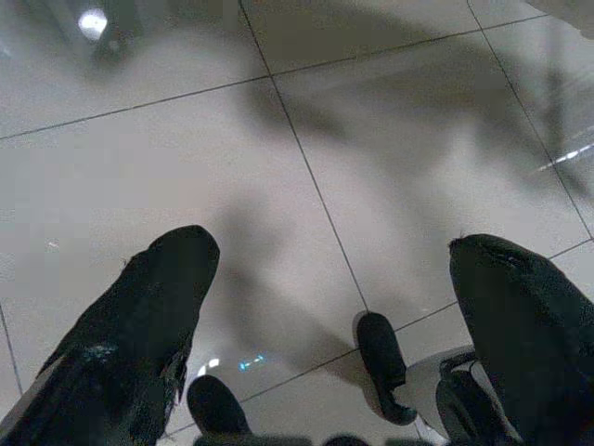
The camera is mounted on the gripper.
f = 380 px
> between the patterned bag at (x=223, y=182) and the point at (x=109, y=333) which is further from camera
not in frame
